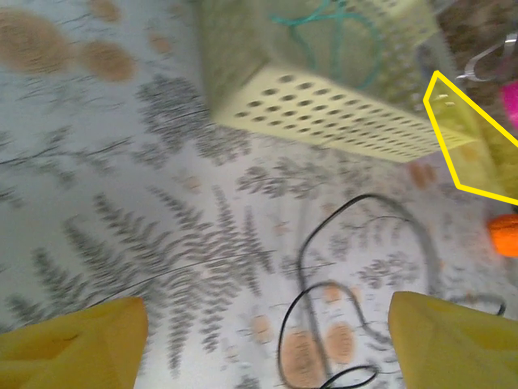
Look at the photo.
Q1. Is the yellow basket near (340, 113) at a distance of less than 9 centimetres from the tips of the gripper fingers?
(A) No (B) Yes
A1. (A) No

